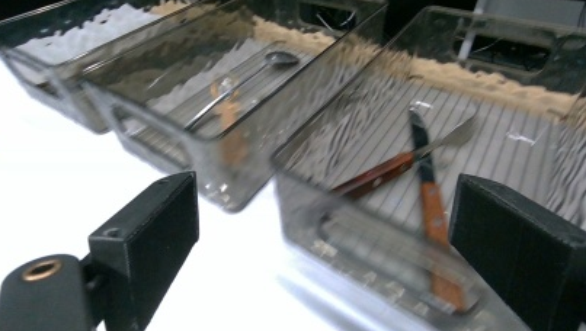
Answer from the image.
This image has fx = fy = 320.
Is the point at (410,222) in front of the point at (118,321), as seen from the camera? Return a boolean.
False
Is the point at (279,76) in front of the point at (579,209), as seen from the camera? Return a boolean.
False
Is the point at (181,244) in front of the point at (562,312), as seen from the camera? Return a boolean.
False
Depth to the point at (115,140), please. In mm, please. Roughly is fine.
306
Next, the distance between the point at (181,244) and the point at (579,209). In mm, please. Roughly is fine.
212
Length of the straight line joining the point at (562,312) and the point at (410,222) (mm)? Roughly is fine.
165
